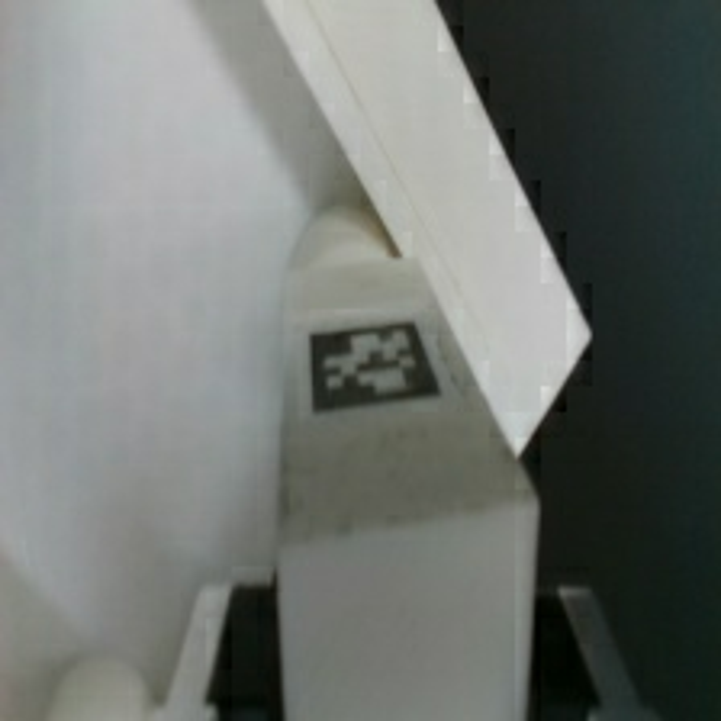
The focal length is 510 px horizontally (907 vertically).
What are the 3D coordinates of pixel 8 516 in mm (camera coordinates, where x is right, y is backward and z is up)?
(-109, -155, -28)

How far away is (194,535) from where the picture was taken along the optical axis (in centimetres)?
16.4

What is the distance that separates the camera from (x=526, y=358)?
5.39 inches

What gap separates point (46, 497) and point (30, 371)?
23 mm

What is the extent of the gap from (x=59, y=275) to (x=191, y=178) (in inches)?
1.57

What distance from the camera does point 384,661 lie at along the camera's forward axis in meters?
0.065

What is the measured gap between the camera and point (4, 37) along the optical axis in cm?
12.9

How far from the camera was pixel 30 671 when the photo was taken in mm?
166

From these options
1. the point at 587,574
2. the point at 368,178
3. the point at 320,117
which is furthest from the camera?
the point at 587,574

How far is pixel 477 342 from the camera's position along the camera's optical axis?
134 mm

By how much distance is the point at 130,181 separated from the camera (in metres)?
0.140

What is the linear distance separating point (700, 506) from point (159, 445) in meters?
0.192

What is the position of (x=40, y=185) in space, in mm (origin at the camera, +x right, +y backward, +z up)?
(-87, -137, 26)

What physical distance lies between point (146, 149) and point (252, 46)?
0.033m

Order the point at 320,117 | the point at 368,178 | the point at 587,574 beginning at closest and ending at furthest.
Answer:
the point at 368,178 < the point at 320,117 < the point at 587,574

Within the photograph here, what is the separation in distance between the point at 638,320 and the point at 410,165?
0.096 metres

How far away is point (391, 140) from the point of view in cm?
12.1

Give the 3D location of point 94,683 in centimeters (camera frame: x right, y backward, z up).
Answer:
(-8.6, -16.3, -5.9)

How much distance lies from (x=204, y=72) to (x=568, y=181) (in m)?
0.109

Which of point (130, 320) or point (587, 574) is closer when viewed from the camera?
point (130, 320)

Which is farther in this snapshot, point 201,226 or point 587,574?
point 587,574

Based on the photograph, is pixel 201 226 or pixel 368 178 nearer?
pixel 368 178

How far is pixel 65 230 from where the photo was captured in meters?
0.140
